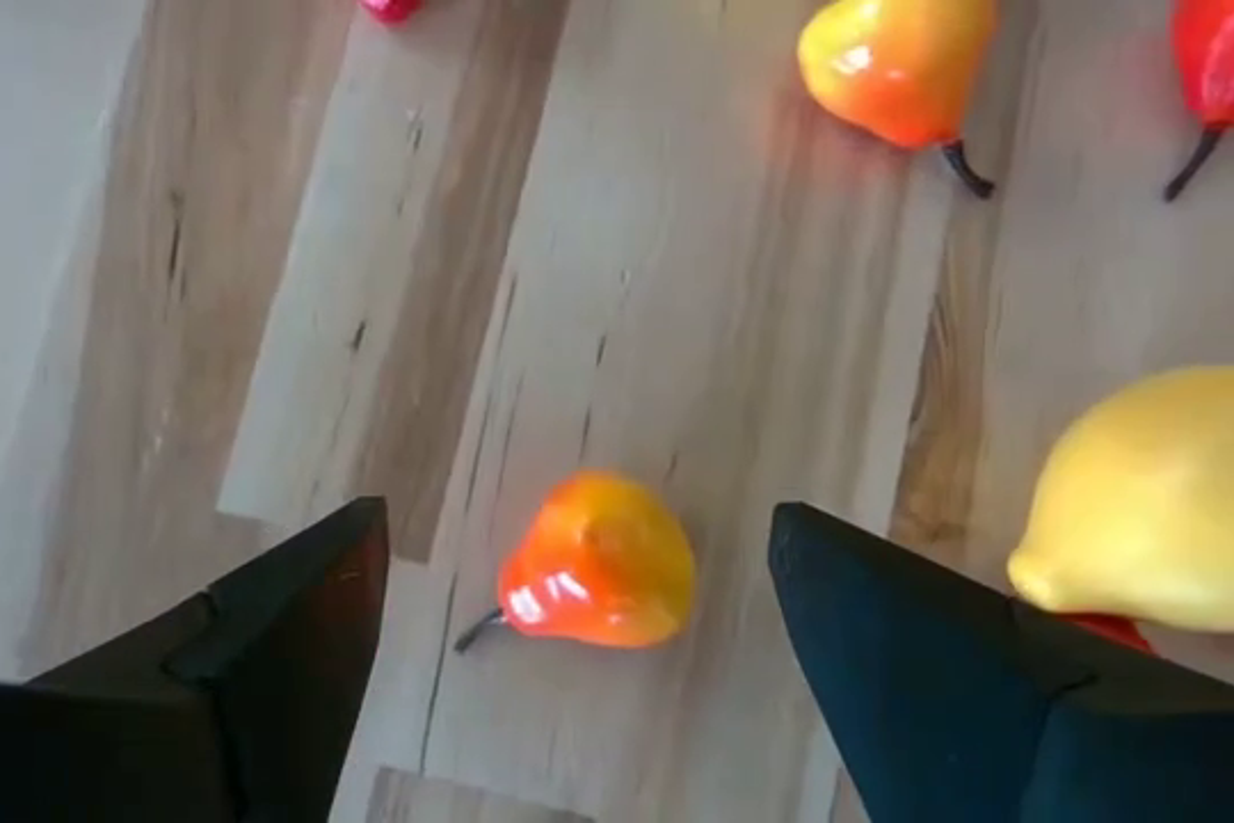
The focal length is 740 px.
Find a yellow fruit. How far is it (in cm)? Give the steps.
Pixel: (1148, 504)
Edge pixels: (1123, 389), (1123, 616)
Size in pixels = 616 - 389 = 227 px
Actual size ≈ 3.9 cm
Depth = focal length × actual size / size in pixels = 740 × 3.9 / 227 = 12.7 cm
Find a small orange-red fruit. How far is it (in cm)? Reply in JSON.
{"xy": [599, 561], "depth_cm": 12.1}
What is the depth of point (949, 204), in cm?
15.4
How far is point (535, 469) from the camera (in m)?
0.148
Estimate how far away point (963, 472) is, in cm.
14.9
